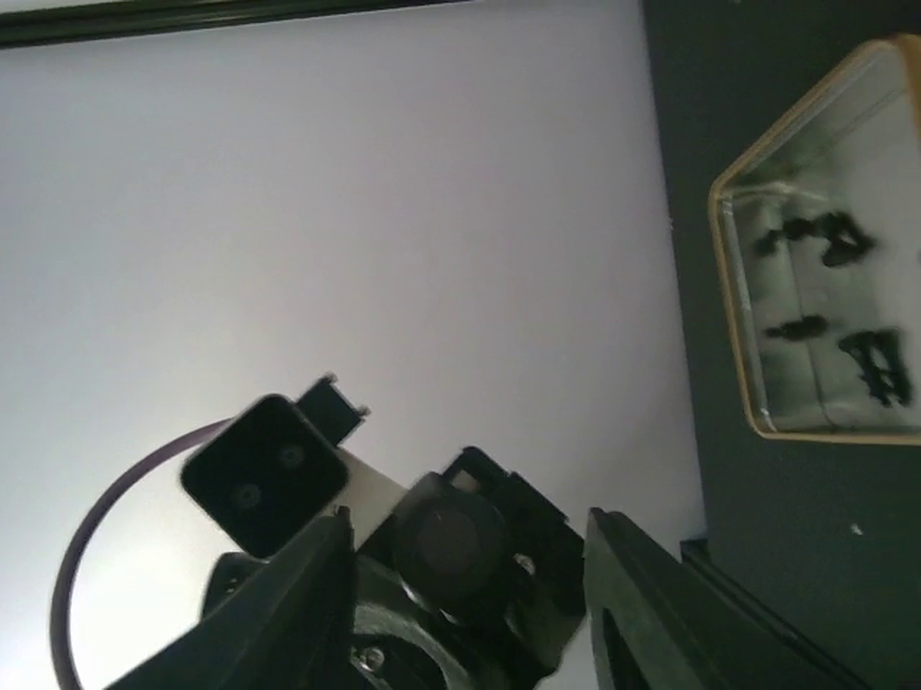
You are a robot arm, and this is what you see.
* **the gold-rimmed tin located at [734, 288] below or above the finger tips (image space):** above
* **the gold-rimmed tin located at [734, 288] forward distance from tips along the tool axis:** 313mm
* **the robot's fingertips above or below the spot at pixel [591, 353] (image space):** below
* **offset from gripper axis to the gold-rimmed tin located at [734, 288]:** right 193mm / down 66mm
